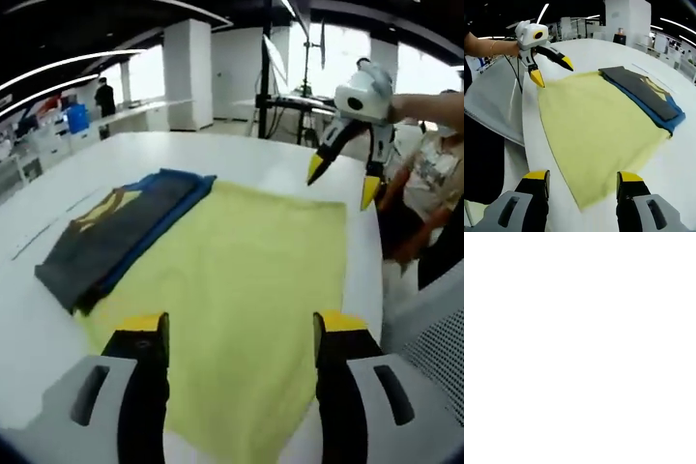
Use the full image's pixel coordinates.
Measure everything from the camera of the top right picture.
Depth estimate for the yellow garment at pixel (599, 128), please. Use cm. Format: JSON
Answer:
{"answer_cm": 20.7}
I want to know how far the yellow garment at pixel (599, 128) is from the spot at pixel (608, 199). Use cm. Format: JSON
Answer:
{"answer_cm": 13.8}
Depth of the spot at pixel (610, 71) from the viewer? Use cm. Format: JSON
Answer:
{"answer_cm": 36.2}
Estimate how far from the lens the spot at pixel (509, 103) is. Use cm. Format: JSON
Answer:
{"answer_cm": 26.6}
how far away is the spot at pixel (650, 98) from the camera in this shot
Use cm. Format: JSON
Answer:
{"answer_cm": 25.8}
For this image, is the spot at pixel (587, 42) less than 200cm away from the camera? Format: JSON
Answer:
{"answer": true}
